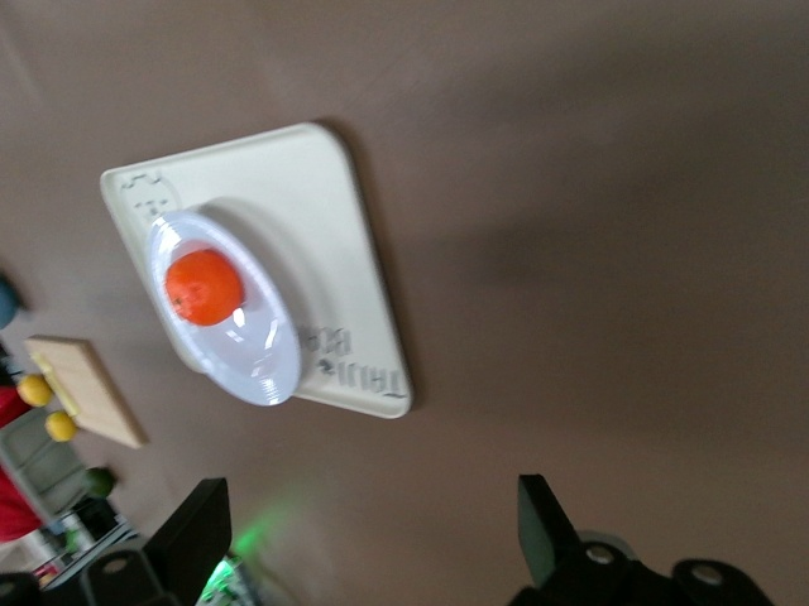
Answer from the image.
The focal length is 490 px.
Vertical fingertip aim correction toward the orange seen at (x=204, y=284) (wrist cam) ... up
gripper lateral delta to the orange seen at (x=204, y=284) ... left 17.7 cm
side offset from the jaws to the plate seen at (x=248, y=352) ... left 16.9 cm
camera-to-orange seen at (x=204, y=284) distance ... 45.7 cm
